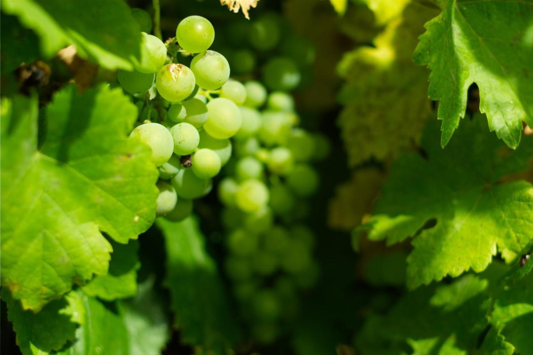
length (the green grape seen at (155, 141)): 0.014 metres
